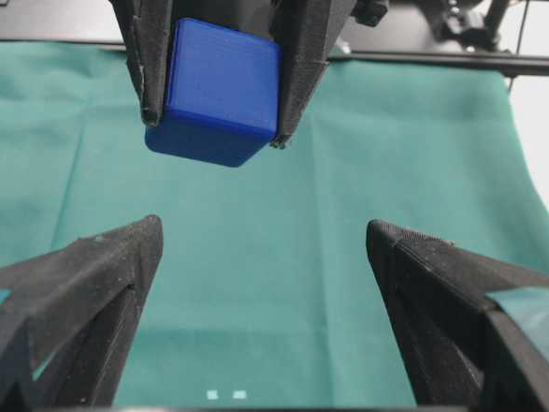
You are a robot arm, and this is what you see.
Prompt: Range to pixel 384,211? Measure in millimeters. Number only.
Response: 573

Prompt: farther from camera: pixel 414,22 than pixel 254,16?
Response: yes

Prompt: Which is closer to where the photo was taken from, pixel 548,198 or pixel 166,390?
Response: pixel 166,390

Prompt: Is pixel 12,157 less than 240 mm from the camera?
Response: no

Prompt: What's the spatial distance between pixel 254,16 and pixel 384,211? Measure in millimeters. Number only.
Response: 256

